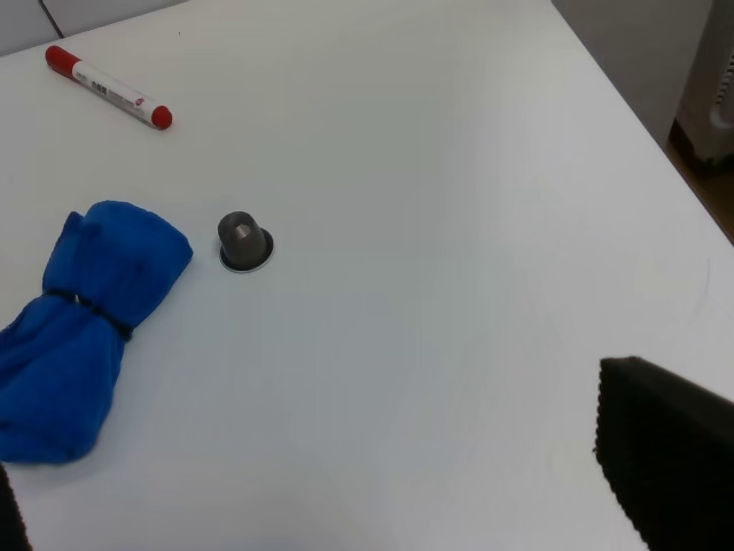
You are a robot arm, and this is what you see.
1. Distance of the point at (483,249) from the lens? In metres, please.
Looks like 0.476 m.
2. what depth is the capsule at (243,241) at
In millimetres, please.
Somewhere near 472 mm.
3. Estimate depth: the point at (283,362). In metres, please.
It's about 0.434 m away.
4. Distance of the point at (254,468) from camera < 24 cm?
No.
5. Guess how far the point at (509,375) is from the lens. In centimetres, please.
It's roughly 41.7 cm from the lens.
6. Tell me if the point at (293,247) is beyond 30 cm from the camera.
Yes.
